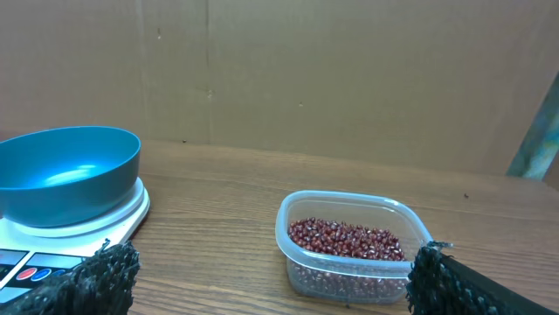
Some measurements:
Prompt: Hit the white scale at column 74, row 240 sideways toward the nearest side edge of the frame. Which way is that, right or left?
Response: left

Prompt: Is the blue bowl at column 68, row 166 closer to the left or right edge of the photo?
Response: left

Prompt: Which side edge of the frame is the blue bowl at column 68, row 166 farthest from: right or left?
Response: right

